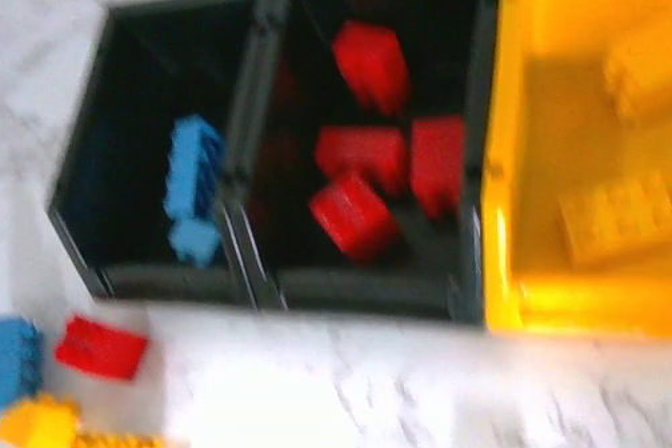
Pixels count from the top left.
the red lego at (x=347, y=207) aperture needed: 32 mm
the blue brick at (x=15, y=343) compared to the yellow bin, nearer: The yellow bin
the red lego at (x=347, y=207) len: 46 mm
est. distance the blue brick at (x=15, y=343) to the red lego at (x=347, y=207): 243 mm
straight-line distance the small red studded plastic brick at (x=374, y=151) to the yellow bin at (x=638, y=183): 134 mm
